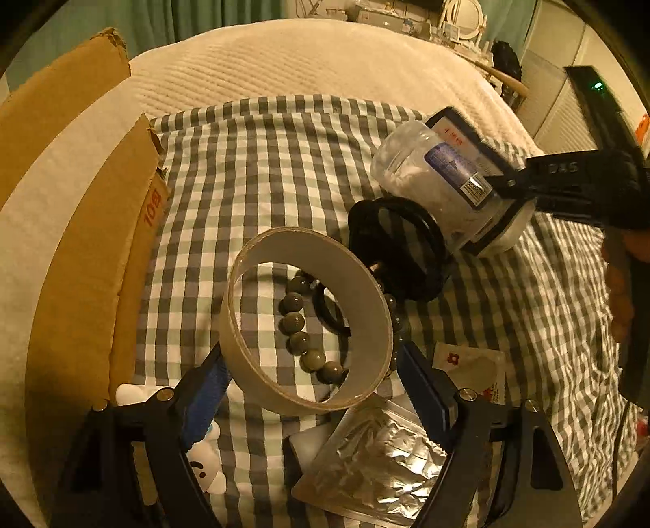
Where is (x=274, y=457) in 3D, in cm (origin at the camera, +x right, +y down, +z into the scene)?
(-2.1, 9.1, 10.2)

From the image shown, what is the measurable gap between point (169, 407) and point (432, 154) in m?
0.178

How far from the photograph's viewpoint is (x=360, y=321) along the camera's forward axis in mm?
128

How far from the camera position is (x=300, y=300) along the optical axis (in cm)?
13.9

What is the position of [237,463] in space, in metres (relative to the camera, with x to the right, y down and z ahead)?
(-0.040, 0.097, 0.100)

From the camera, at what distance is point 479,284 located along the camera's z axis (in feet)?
0.525

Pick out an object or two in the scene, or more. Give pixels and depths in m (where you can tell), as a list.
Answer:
- checked cloth (244,171): 0.180 m
- black ring (333,313)
- cardboard box (89,260)
- jar (431,179): 0.131 m
- small white sachet (467,366): 0.129 m
- black round hoop (398,252)

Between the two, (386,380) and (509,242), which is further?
(509,242)

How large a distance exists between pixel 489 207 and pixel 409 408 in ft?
0.403

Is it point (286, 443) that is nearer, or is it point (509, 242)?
point (286, 443)

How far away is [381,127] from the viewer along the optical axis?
0.206 meters

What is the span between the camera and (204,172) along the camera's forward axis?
0.182 m

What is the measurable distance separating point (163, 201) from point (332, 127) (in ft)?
0.534

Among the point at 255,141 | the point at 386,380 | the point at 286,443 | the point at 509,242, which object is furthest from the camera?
the point at 255,141

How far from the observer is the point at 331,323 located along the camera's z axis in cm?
13.7

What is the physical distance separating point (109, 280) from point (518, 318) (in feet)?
0.858

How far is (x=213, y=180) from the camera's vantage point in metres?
0.178

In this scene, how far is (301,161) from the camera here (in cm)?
18.9
